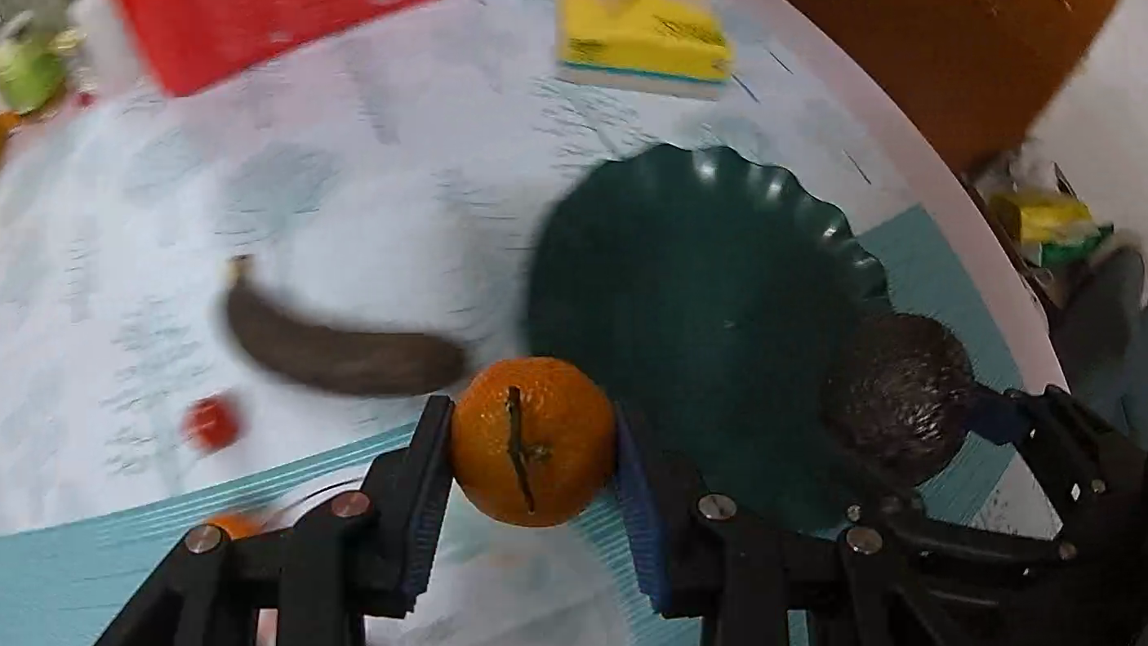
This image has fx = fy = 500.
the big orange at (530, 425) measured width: 3.6 cm.
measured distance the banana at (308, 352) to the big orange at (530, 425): 14.9 cm.
